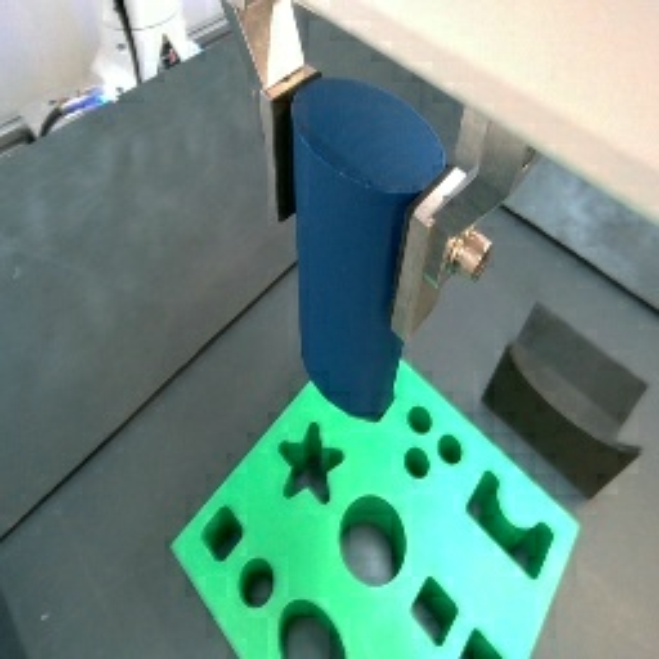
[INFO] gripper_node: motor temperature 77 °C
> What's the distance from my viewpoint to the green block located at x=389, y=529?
34.9 centimetres
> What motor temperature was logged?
The logged motor temperature was 77 °C.
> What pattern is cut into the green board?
It has cut-outs of various shapes, including a star, round holes and four-sided holes.
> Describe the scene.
A metal gripper holds a dark blue oval column above a bright green board with shaped cut-outs. A dark block with a curved side lies on the grey surface to the right. Part of some white equipment is visible in the upper left.
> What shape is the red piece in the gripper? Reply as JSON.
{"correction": "the piece in the gripper is dark blue, not red", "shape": "a long column with an oval end"}
